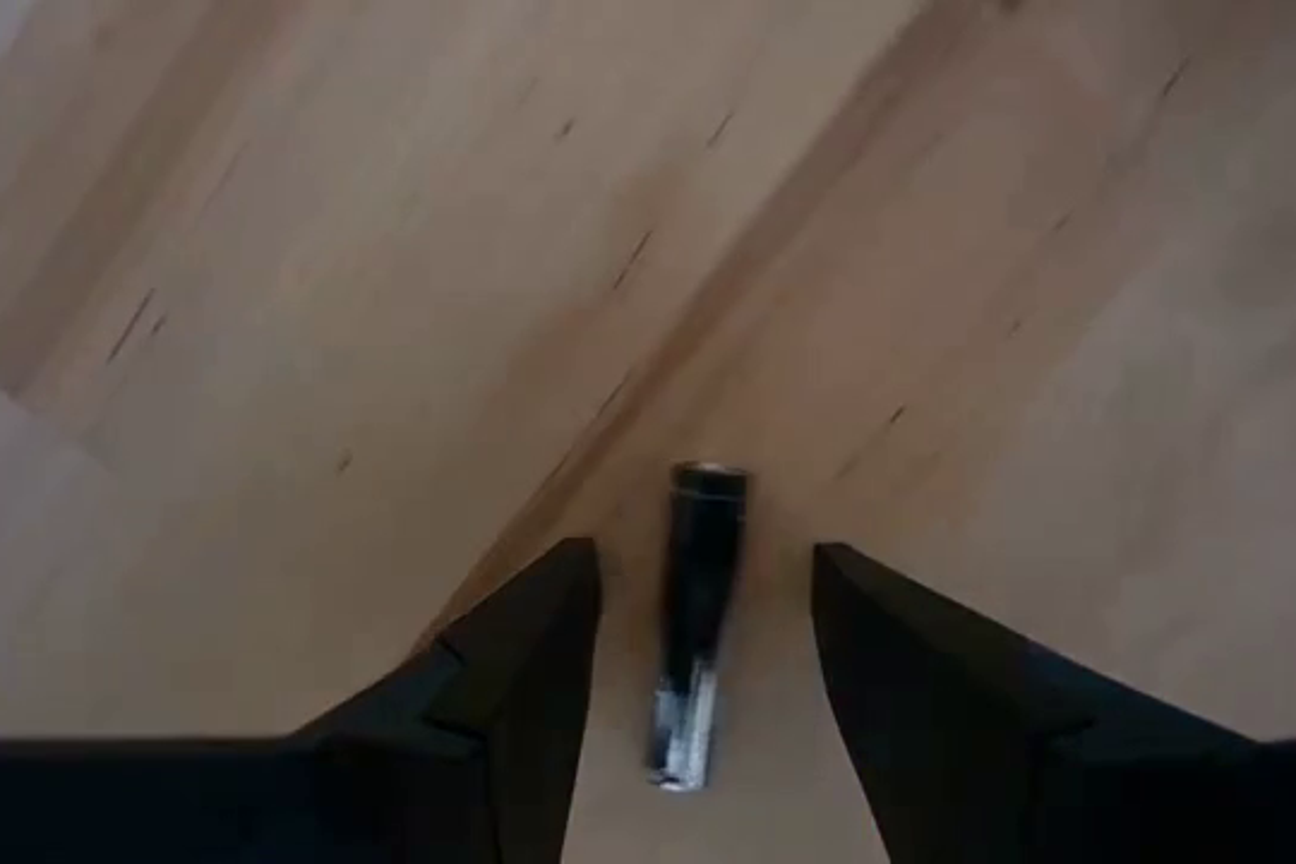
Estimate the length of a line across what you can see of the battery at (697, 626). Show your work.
Real size ≈ 4.6 cm
Opposite edges: (684, 789), (711, 464)
Size in pixels = sqrt((711 - 684)^2 + (789 - 464)^2) = 326 px
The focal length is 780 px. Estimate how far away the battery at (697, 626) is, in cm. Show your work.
Depth = focal length * real size / size in pixels = 780 * 4.6 / 326 = 11.0 cm
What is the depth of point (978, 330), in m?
0.10
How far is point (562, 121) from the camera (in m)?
0.10
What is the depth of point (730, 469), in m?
0.11
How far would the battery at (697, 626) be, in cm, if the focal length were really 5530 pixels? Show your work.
Depth = focal length * real size / size in pixels = 5530 * 4.6 / 326 = 78.0 cm
